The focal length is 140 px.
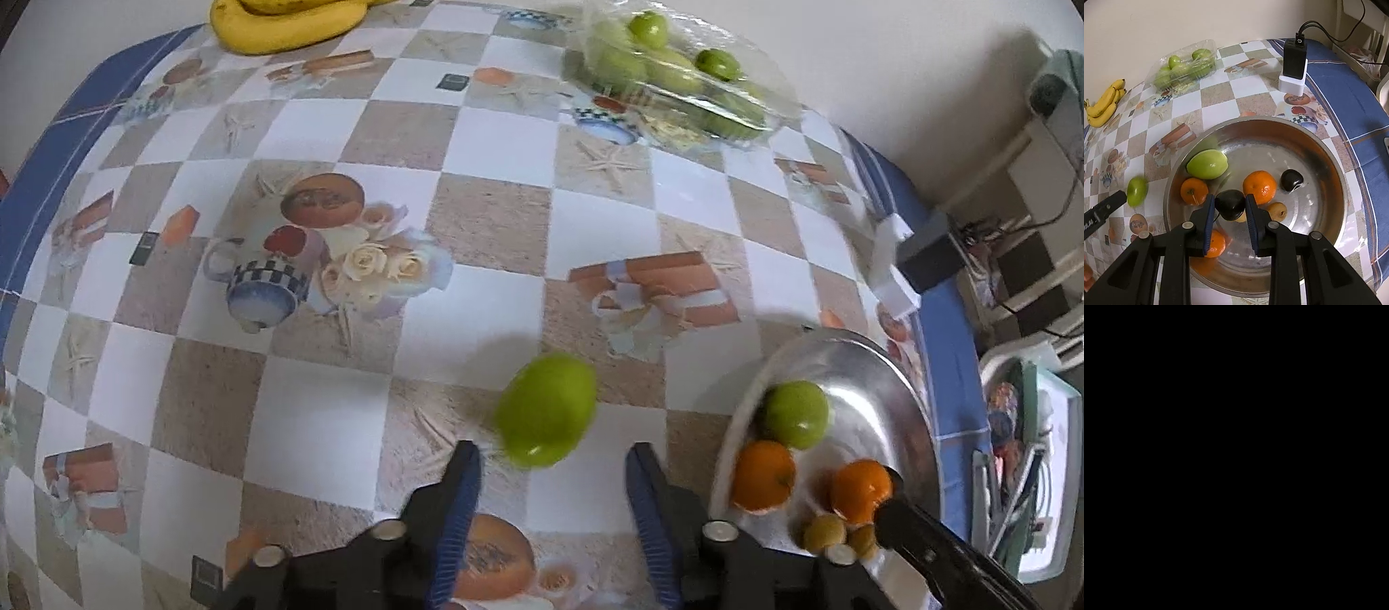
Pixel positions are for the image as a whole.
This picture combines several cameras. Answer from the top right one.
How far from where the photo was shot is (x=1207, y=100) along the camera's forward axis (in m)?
0.27

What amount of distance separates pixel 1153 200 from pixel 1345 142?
333 mm

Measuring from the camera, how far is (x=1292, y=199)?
0.17 meters

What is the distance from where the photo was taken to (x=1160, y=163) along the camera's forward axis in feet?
0.75

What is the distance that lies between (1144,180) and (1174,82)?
0.24m

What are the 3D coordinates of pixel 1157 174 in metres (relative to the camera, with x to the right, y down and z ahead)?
(-0.137, 0.036, 0.220)

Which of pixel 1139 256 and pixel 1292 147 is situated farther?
pixel 1292 147

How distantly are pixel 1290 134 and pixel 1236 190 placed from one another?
11.2cm

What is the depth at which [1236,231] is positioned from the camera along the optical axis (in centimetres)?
16.5

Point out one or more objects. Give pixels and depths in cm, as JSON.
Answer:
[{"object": "dark round fruit", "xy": [1230, 206], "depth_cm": 11.1}, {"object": "small yellow fruit", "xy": [1278, 211], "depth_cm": 14.7}, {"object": "metal bowl", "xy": [1334, 164], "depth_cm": 14.8}, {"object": "green apple", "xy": [1208, 164], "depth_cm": 17.6}, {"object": "white stand", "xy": [1291, 84], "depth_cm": 22.3}]

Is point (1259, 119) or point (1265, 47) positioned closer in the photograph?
point (1259, 119)

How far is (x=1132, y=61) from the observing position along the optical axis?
308mm

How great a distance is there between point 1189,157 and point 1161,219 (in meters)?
0.11

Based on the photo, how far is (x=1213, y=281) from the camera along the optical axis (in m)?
0.12

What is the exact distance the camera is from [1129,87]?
38.3 centimetres

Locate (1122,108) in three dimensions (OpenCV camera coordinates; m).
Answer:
(-0.367, -0.150, 0.345)

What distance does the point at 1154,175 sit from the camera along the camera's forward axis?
0.722 ft

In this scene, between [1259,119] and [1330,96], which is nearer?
[1259,119]
